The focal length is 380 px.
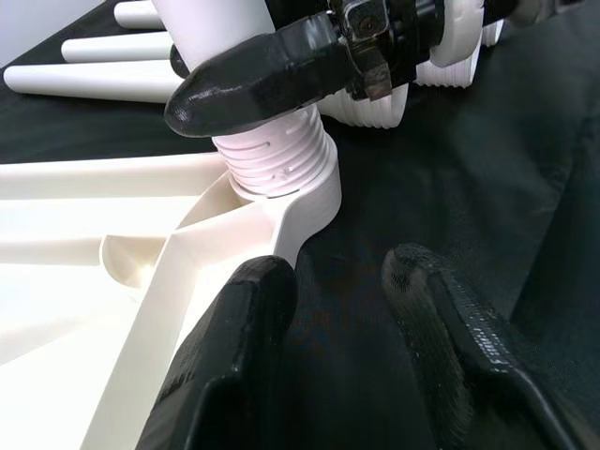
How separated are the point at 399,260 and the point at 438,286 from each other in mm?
18

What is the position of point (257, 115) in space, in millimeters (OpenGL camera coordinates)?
(-15, 34, -121)

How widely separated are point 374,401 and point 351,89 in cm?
11.0

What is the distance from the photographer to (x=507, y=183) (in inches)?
7.32

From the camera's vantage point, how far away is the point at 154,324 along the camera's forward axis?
149 mm

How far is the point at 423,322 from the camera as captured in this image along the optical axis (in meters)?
0.08

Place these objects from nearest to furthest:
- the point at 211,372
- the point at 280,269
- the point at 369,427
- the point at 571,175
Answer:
the point at 211,372, the point at 280,269, the point at 369,427, the point at 571,175

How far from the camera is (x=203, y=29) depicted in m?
0.12

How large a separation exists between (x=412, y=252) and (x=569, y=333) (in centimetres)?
9.6

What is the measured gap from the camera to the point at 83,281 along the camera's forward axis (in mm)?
197

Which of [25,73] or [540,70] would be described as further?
[25,73]

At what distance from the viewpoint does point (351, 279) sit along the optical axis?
0.576ft

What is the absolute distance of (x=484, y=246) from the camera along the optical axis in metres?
0.17

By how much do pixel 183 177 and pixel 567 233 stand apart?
0.617ft

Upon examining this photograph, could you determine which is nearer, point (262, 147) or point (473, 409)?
point (473, 409)

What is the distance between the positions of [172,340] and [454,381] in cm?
12.2

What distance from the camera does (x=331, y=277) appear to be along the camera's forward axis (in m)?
0.18

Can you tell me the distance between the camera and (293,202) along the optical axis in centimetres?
16.9

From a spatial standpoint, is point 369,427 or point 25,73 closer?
point 369,427

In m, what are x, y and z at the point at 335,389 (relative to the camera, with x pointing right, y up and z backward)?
(0.012, -0.064, -0.146)

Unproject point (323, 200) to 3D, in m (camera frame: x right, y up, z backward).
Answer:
(0.010, 0.011, -0.181)

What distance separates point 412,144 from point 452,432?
0.17 metres

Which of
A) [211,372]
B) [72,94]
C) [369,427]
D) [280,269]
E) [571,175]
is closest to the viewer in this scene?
[211,372]
